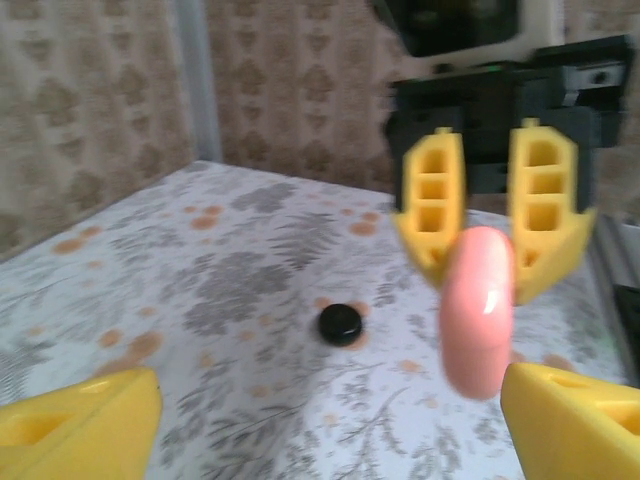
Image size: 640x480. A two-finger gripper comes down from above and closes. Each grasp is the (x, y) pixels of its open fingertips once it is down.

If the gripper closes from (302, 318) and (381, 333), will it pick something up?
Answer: Yes

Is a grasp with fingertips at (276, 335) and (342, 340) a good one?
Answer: No

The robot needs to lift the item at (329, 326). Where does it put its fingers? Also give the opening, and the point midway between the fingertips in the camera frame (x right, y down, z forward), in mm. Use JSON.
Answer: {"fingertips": [[308, 327], [373, 331]], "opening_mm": 66, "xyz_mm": [18, 91, 398]}

